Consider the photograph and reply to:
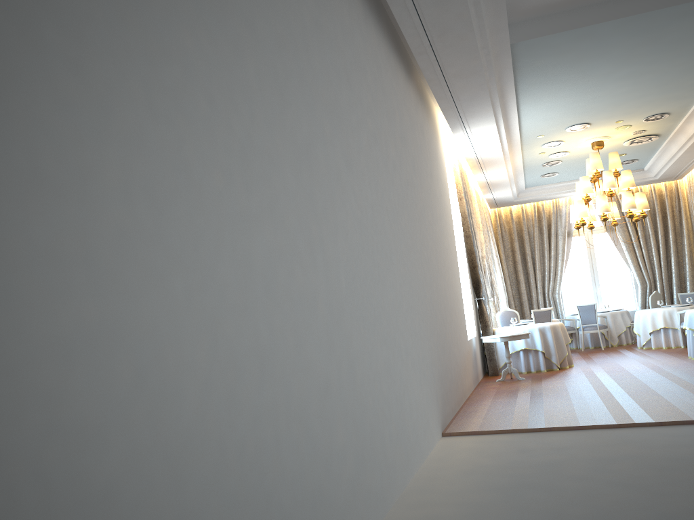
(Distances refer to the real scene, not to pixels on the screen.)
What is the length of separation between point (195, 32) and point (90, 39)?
678 mm

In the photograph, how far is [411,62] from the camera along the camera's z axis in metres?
7.83

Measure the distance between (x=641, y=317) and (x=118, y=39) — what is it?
1349cm

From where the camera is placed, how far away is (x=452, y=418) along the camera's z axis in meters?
7.08

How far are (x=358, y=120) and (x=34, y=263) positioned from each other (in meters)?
3.53

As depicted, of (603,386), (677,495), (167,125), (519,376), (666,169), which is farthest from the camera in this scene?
(666,169)

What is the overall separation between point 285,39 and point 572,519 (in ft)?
10.5

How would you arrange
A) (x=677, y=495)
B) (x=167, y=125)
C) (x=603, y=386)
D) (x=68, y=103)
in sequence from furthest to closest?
1. (x=603, y=386)
2. (x=677, y=495)
3. (x=167, y=125)
4. (x=68, y=103)

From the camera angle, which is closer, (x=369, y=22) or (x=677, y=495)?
(x=677, y=495)

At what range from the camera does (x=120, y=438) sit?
1.64 metres

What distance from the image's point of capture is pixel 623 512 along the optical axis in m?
3.54

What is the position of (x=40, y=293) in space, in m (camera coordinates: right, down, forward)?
(-0.74, 0.08, 1.45)

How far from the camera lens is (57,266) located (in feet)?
4.95

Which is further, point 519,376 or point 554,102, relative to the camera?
point 519,376

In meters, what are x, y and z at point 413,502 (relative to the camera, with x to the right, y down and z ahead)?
(0.46, 1.68, 4.17)

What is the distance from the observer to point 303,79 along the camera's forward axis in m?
3.55

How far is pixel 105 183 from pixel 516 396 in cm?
750

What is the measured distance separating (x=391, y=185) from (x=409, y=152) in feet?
4.26

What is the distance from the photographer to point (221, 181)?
2403mm

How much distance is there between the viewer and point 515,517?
12.0ft

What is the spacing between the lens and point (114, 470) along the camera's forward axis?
160cm

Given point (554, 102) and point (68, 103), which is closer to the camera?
point (68, 103)

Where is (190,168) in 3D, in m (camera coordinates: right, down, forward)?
(-0.57, -0.33, 2.18)
